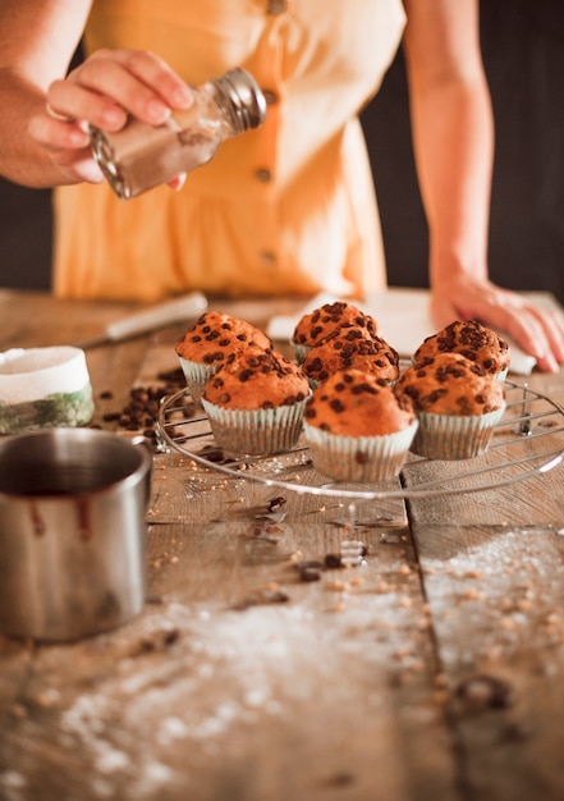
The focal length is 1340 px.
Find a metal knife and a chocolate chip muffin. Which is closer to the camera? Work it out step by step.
Metal knife: pixel (150, 320), depth ≈ 115.6 cm
Chocolate chip muffin: pixel (358, 428), depth ≈ 79.5 cm
Depths: 79.5 < 115.6
Closer to the camera: chocolate chip muffin
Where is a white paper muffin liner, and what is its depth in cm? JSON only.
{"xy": [360, 453], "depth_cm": 80.1}
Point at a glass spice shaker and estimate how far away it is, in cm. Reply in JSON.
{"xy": [179, 134], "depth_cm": 79.1}
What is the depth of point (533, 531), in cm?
79.6
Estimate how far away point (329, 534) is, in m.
0.797
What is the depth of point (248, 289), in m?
1.278
